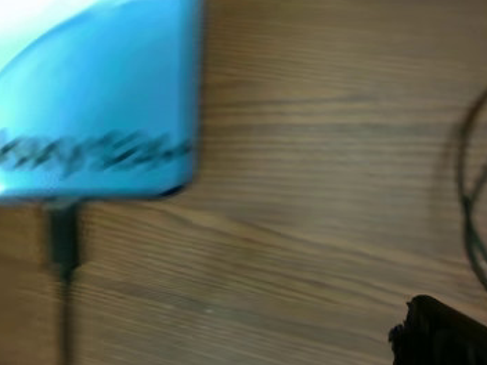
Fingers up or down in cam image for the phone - up
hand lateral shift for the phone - left by 1.4 in
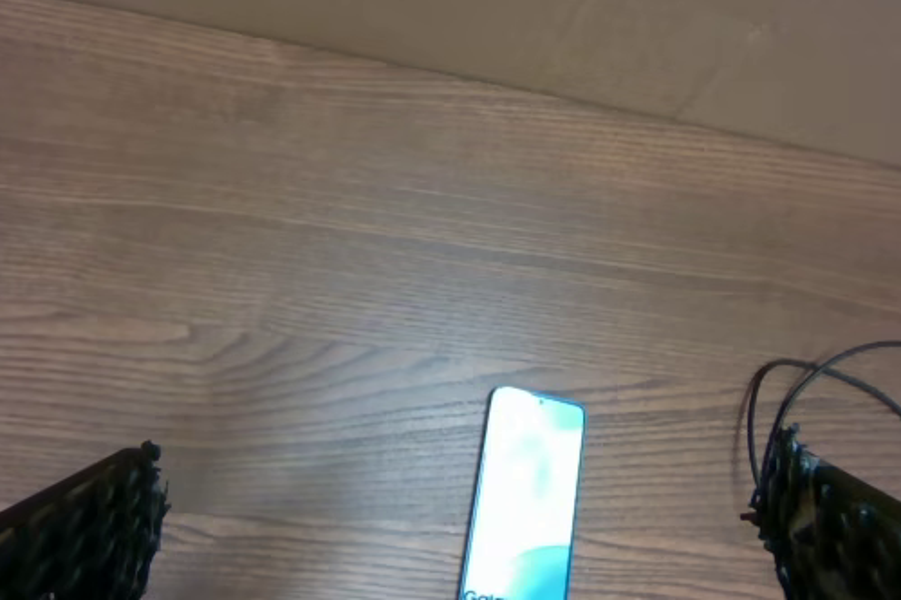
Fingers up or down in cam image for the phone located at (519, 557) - down
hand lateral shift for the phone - right by 2.0 in
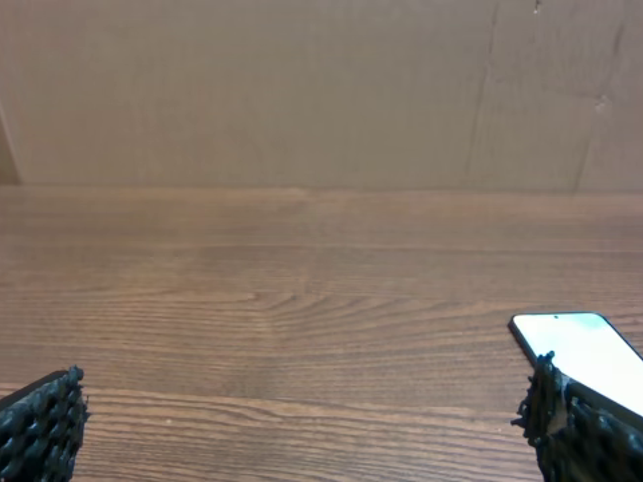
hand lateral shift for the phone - right by 8.7 in
